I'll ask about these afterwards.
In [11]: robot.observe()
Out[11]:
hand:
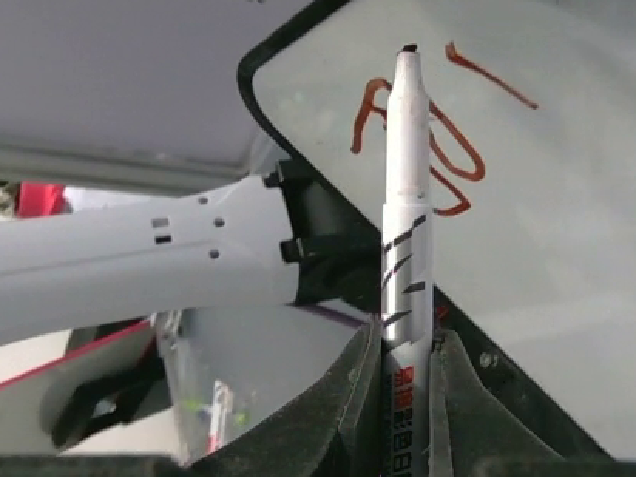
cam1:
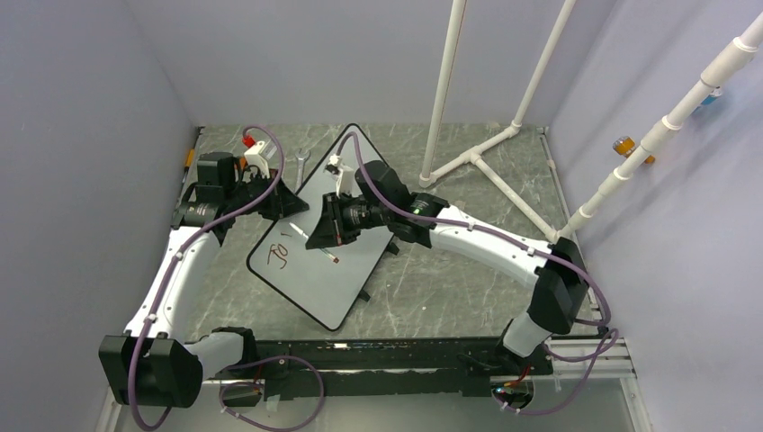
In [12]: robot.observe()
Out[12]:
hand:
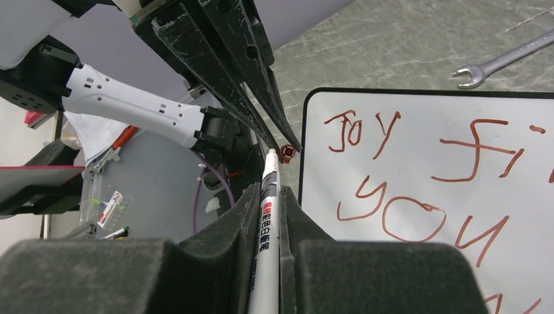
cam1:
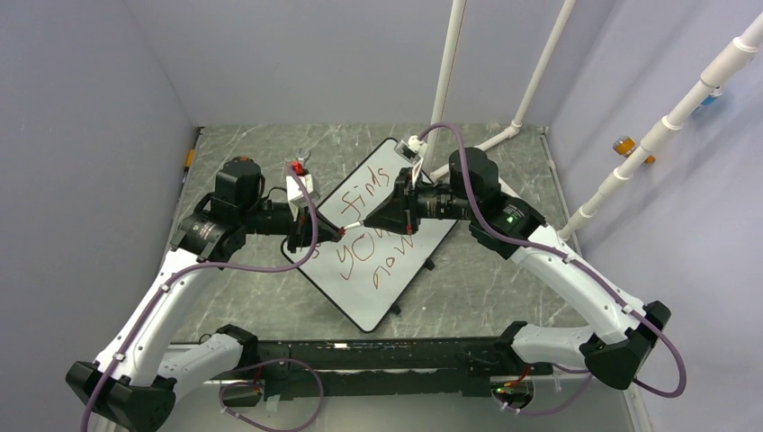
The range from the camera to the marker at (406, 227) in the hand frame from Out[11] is 13 cm.
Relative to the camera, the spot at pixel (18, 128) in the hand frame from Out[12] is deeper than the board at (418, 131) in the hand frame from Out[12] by 160 cm.
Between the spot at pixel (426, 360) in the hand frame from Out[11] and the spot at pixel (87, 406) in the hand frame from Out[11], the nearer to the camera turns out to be the spot at pixel (426, 360) in the hand frame from Out[11].
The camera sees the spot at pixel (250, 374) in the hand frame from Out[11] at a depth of 74 cm.
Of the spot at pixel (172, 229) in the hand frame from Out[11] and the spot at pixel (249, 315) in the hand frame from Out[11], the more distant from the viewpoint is the spot at pixel (249, 315) in the hand frame from Out[11].
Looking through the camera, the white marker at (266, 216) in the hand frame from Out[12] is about 12 cm away.
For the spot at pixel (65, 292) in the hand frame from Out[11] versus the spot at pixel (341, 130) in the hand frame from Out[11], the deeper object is the spot at pixel (65, 292) in the hand frame from Out[11].
